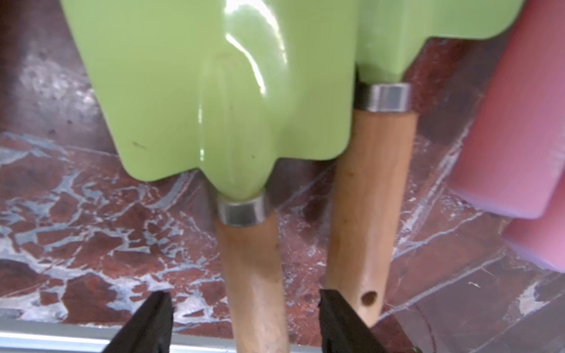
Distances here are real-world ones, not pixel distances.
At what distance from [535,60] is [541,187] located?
35 millimetres

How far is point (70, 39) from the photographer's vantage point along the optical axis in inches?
2.31

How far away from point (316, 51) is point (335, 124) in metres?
0.022

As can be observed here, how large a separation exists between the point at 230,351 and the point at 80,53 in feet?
0.547

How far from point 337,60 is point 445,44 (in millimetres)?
52

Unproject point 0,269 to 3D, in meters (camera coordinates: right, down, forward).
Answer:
(-0.104, 0.033, 0.085)

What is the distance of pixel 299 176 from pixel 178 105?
5.6 cm

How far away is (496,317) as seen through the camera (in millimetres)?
274

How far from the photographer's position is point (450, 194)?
151 mm

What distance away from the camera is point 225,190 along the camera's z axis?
0.289 feet

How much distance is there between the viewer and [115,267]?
0.337ft

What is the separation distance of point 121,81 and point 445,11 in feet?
0.322

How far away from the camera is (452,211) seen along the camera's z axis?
0.525ft

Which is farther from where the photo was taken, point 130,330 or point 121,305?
point 121,305

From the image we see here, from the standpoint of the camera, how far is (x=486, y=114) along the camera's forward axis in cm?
9.6

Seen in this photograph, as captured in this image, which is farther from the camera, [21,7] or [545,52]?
[545,52]

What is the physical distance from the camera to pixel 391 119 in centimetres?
8.4

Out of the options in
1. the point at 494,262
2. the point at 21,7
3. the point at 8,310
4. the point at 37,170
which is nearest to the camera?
the point at 21,7

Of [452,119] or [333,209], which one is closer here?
[333,209]

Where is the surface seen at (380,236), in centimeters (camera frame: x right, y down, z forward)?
(3.3, 1.9, 9.9)

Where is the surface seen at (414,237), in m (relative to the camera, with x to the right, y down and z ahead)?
(0.072, 0.031, 0.162)

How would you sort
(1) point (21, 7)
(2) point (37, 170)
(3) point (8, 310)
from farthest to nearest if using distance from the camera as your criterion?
1. (3) point (8, 310)
2. (2) point (37, 170)
3. (1) point (21, 7)

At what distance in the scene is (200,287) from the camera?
4.97 inches
